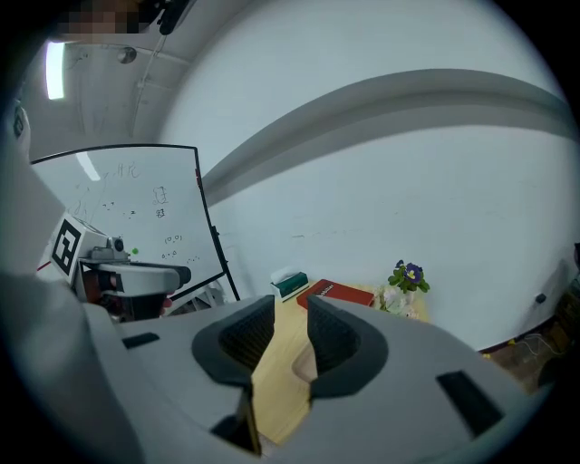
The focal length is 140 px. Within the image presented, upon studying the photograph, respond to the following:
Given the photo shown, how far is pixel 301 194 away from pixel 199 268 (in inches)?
27.90

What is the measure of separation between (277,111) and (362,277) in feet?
2.523

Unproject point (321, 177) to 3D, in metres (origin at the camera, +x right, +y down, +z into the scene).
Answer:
(0.137, -0.223, 0.554)

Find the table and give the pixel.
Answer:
(275, 358)

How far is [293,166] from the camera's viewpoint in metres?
0.608

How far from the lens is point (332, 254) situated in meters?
0.606

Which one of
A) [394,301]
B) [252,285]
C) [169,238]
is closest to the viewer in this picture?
[394,301]

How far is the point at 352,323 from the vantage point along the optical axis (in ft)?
0.205

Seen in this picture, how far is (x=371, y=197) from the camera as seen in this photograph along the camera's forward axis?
470mm

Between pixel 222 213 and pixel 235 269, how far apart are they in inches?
18.53

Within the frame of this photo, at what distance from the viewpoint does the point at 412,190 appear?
1.258 ft

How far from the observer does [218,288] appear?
4.185 ft

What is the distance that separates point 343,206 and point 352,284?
36.3 cm

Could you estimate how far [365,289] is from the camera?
19.53 inches

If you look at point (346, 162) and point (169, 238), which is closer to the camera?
point (346, 162)

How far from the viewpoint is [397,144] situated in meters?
0.371

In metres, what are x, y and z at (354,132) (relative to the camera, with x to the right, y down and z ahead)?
(0.256, -0.377, 0.438)

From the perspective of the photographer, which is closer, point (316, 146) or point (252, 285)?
point (316, 146)
